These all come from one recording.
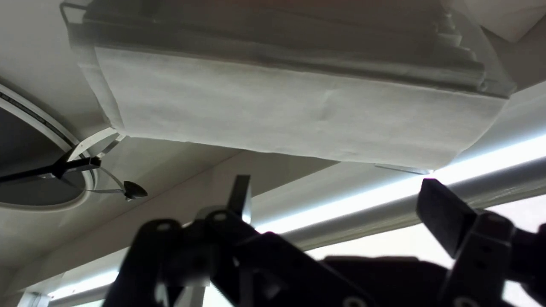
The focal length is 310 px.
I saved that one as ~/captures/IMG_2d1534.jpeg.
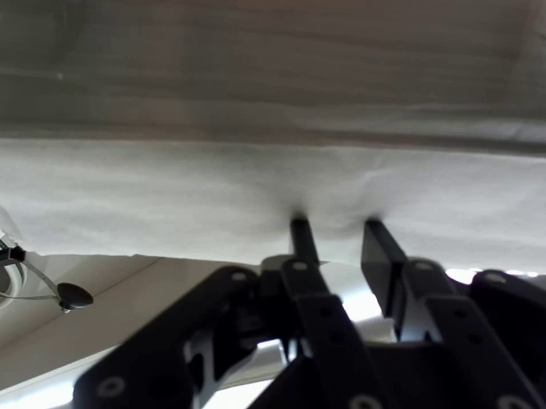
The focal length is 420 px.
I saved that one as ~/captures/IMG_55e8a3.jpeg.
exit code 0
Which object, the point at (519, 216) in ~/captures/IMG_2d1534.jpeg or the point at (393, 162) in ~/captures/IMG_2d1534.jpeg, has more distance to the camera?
the point at (519, 216) in ~/captures/IMG_2d1534.jpeg
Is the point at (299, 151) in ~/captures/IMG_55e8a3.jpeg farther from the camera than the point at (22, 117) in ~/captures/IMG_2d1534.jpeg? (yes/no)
no
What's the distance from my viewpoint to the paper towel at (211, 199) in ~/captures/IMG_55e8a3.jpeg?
5.7 inches
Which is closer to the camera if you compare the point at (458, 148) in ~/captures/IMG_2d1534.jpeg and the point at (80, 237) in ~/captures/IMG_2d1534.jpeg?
the point at (458, 148) in ~/captures/IMG_2d1534.jpeg
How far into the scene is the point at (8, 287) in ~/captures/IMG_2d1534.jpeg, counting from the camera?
46.0 inches
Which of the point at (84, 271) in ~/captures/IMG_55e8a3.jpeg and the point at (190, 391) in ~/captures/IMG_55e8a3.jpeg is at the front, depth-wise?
the point at (190, 391) in ~/captures/IMG_55e8a3.jpeg
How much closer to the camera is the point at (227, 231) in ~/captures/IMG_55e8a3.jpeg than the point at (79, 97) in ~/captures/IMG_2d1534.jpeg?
11.6 inches
